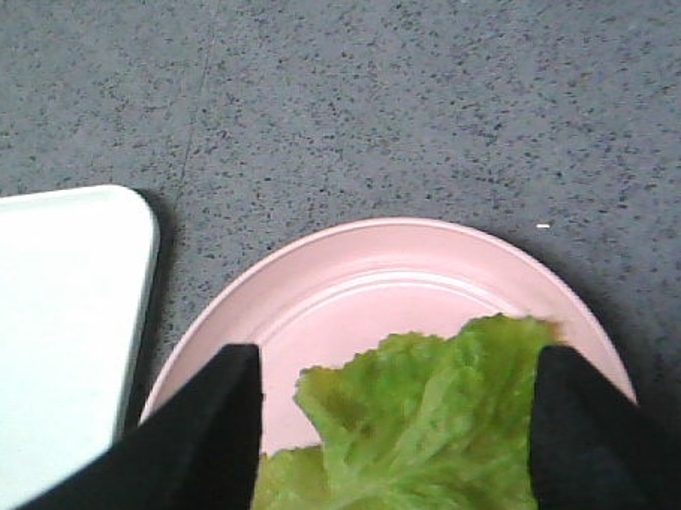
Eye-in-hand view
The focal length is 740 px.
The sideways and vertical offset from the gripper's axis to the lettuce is 1cm right and 11cm down.
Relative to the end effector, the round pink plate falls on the left.
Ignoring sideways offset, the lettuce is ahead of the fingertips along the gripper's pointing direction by 10cm.
